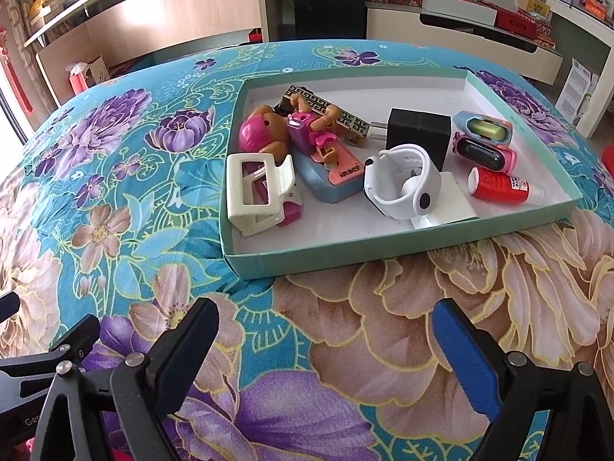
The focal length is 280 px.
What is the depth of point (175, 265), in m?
0.18
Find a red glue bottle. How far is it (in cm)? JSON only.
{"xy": [487, 185], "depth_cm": 18.9}
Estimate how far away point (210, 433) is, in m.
0.11
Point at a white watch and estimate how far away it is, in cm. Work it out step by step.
Pixel: (401, 177)
Edge pixels: (365, 193), (439, 172)
Apparent size = sqrt((439 - 365)^2 + (193 - 172)^2) = 77 px
Real size ≈ 5.0 cm
Distance from the camera = focal length * real size / apparent size = 280 * 5.0 / 77 = 18.2 cm
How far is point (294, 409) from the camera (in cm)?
12.4
